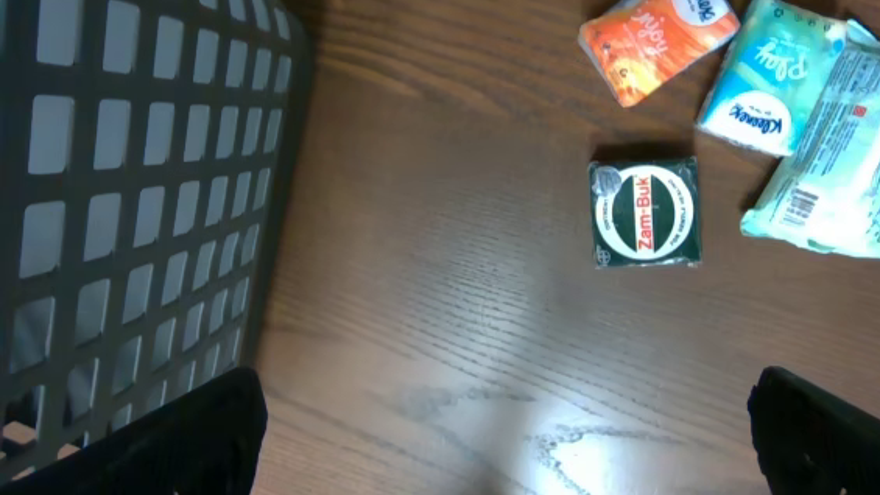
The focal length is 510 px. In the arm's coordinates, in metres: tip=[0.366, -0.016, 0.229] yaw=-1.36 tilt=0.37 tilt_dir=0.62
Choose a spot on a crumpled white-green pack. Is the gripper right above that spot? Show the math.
Crumpled white-green pack: pixel (855, 156)
Spot straight below the gripper: (557, 226)
Gap right in the picture ≈ 0.155 m
Gap up in the picture ≈ 0.047 m
Picture right, in the arm's axes = (cos(yaw), sin(yaw)) = (cos(-1.36), sin(-1.36)) = (0.209, -0.978)
Picture up, in the arm's axes = (-sin(yaw), cos(yaw)) = (0.978, 0.209)
Move = gap right × picture right + gap up × picture up = 0.155 × (0.209, -0.978) + 0.047 × (0.978, 0.209) = (0.078, -0.142) m
New position = tip + move = (0.366, -0.016) + (0.078, -0.142) = (0.444, -0.158) m
Length of the move = √(0.078² + (-0.142)²) = 0.162 m
Lined up (within 0.02 m)? 0.162 ≥ 0.02, so no
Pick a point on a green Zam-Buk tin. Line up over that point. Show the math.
Green Zam-Buk tin: pixel (645, 214)
Spot straight below the gripper: (557, 226)
Gap right in the picture ≈ 0.053 m
Gap up in the picture ≈ 0.012 m
Picture right, in the arm's axes = (cos(yaw), sin(yaw)) = (cos(-1.36), sin(-1.36)) = (0.209, -0.978)
Picture up, in the arm's axes = (-sin(yaw), cos(yaw)) = (0.978, 0.209)
Move = gap right × picture right + gap up × picture up = 0.053 × (0.209, -0.978) + 0.012 × (0.978, 0.209) = (0.023, -0.049) m
New position = tip + move = (0.366, -0.016) + (0.023, -0.049) = (0.389, -0.065) m
Length of the move = √(0.023² + (-0.049)²) = 0.054 m
Lined up to begin with (within 0.02 m)? 0.054 ≥ 0.02, so no
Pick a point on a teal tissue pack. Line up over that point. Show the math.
Teal tissue pack: pixel (767, 70)
Spot straight below the gripper: (557, 226)
Gap right in the picture ≈ 0.112 m
Gap up in the picture ≈ 0.092 m
Picture right, in the arm's axes = (cos(yaw), sin(yaw)) = (cos(-1.36), sin(-1.36)) = (0.209, -0.978)
Picture up, in the arm's axes = (-sin(yaw), cos(yaw)) = (0.978, 0.209)
Move = gap right × picture right + gap up × picture up = 0.112 × (0.209, -0.978) + 0.092 × (0.978, 0.209) = (0.113, -0.090) m
New position = tip + move = (0.366, -0.016) + (0.113, -0.090) = (0.479, -0.106) m
Length of the move = √(0.113² + (-0.090)²) = 0.144 m
Lined up to begin with (within 0.02 m)? 0.144 ≥ 0.02, so no
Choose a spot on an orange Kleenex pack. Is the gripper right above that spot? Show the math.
Orange Kleenex pack: pixel (654, 28)
Spot straight below the gripper: (557, 226)
Gap right in the picture ≈ 0.052 m
Gap up in the picture ≈ 0.114 m
Picture right, in the arm's axes = (cos(yaw), sin(yaw)) = (cos(-1.36), sin(-1.36)) = (0.209, -0.978)
Picture up, in the arm's axes = (-sin(yaw), cos(yaw)) = (0.978, 0.209)
Move = gap right × picture right + gap up × picture up = 0.052 × (0.209, -0.978) + 0.114 × (0.978, 0.209) = (0.122, -0.027) m
New position = tip + move = (0.366, -0.016) + (0.122, -0.027) = (0.488, -0.043) m
Length of the move = √(0.122² + (-0.027)²) = 0.125 m
Lined up (within 0.02 m)? 0.125 ≥ 0.02, so no
